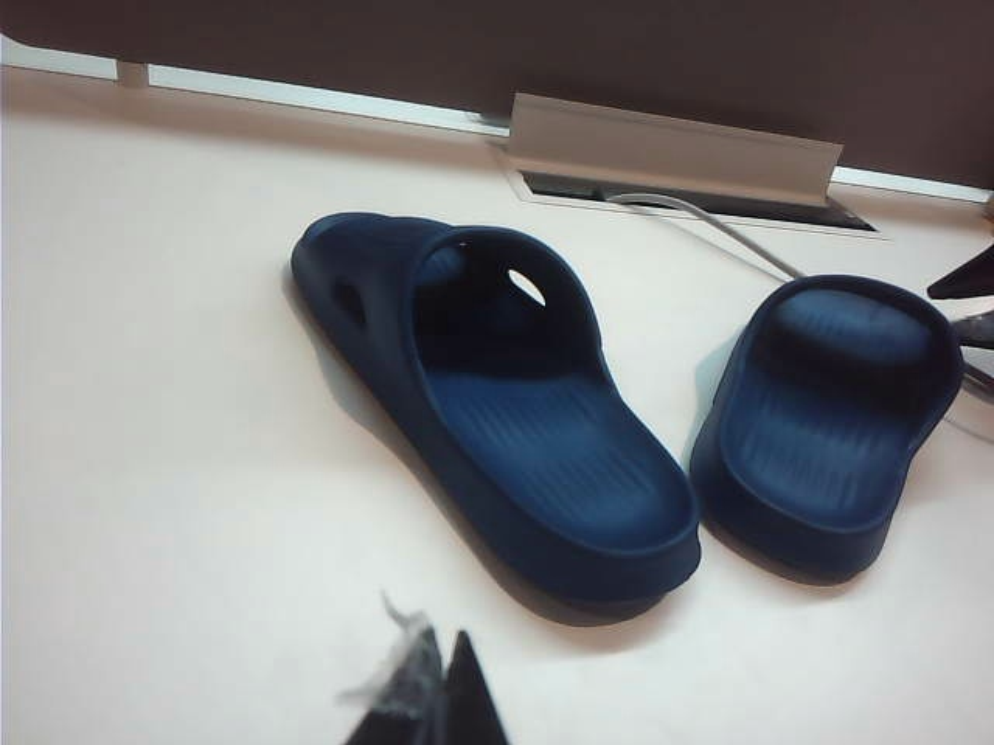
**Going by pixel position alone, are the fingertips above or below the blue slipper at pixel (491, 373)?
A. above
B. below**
B

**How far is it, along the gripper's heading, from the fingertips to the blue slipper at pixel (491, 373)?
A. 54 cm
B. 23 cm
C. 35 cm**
B

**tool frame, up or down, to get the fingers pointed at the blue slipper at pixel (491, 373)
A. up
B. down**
B

